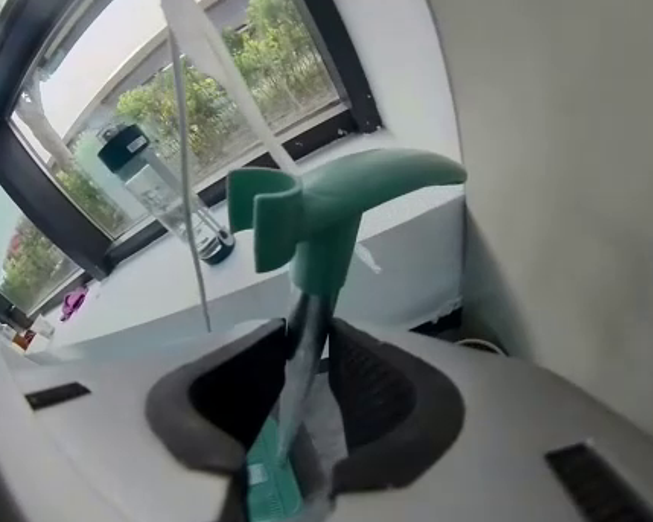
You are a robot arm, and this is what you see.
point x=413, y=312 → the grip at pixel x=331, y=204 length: 353 mm
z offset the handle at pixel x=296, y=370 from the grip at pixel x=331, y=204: 37 mm
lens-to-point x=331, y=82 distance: 437 mm
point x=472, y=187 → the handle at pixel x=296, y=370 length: 219 mm
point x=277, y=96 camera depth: 452 mm
